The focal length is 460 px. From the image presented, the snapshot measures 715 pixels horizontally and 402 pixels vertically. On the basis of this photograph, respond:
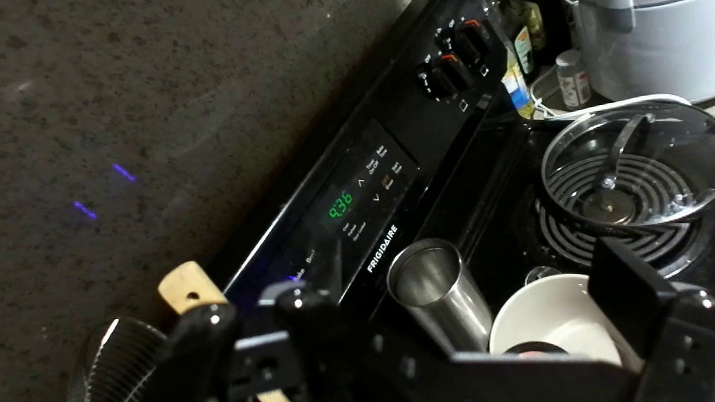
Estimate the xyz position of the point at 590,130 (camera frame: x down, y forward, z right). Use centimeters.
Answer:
(-10.1, 64.5, 33.0)

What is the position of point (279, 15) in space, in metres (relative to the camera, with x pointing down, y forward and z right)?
(-0.214, 0.540, -0.090)

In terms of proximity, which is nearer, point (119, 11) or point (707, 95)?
point (119, 11)

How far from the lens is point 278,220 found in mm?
449

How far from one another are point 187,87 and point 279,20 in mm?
142

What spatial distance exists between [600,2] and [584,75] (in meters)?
0.153

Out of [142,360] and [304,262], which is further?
[304,262]

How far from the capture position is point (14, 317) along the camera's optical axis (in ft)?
1.306

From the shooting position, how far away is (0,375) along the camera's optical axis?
0.397 m

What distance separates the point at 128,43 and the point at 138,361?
28.5cm

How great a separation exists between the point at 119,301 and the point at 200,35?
273 millimetres

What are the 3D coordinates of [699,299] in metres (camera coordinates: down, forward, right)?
(0.024, 0.111, 0.084)

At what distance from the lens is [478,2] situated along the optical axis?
24.90 inches

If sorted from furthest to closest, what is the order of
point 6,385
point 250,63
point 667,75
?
point 667,75 > point 250,63 > point 6,385

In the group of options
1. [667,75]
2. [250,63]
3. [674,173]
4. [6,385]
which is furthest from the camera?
[667,75]

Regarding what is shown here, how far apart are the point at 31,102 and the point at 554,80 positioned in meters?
0.762

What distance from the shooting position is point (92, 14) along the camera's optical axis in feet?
1.338

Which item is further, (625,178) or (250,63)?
(625,178)

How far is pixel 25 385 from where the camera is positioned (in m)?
0.410

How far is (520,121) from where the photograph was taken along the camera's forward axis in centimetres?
76.8

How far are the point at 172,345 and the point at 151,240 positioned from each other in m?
0.407

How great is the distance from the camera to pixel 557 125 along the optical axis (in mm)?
715

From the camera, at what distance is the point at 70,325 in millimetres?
429
